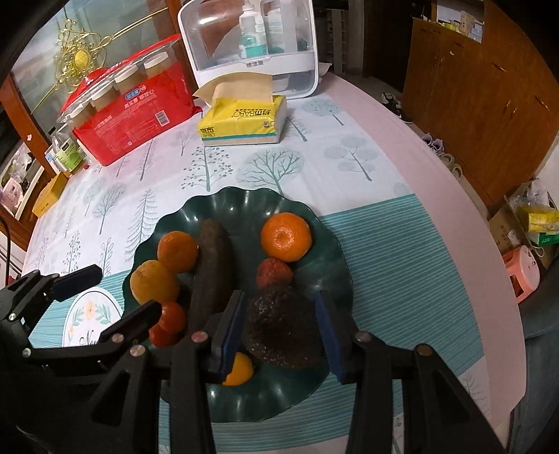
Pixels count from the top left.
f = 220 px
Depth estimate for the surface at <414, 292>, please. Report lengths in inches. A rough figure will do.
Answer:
The camera is 7 in from the surface at <414, 292>.
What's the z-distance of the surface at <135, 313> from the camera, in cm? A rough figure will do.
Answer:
10 cm.
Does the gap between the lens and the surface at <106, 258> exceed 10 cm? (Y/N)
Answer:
Y
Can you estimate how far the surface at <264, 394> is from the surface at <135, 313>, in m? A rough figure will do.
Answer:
Just about 0.12 m.
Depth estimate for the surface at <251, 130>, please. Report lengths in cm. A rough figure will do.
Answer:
It's roughly 29 cm from the lens.
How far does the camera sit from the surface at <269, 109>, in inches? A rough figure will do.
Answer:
The depth is 11 in.
